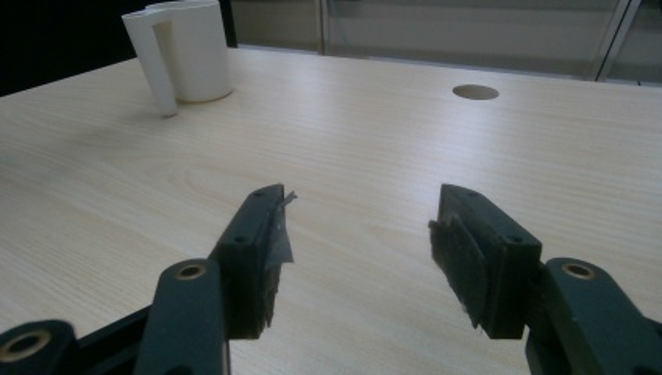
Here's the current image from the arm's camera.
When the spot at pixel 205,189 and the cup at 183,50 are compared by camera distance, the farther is the cup at 183,50.
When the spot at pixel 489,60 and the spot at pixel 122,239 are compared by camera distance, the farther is the spot at pixel 489,60.
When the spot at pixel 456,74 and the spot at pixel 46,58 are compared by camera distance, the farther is the spot at pixel 46,58.
